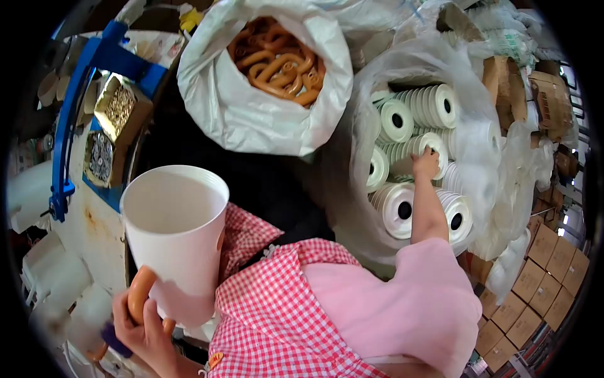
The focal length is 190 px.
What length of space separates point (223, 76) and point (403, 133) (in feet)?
2.180

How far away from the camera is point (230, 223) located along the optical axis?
1.195 feet

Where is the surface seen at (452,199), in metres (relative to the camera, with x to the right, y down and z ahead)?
(0.460, 0.010, 0.460)

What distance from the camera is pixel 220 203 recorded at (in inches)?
10.41

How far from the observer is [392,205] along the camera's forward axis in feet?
1.782

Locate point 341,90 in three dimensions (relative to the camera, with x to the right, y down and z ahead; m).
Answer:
(0.078, -0.209, 0.335)

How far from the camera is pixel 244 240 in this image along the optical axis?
353mm

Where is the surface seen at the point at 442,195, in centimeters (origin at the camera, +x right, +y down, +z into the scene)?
(44.9, -0.4, 50.1)

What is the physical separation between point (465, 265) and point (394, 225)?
1.401 meters

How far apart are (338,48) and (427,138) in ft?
1.600

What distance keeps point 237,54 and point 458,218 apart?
80.1 cm

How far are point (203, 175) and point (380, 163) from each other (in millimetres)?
583

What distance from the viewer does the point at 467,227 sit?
1.565 ft

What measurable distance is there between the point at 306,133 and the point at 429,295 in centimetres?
38.5

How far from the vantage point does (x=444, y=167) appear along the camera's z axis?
0.609 metres

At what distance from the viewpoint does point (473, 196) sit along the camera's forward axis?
1.459ft

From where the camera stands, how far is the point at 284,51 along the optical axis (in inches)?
16.55

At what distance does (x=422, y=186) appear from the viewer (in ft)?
1.476
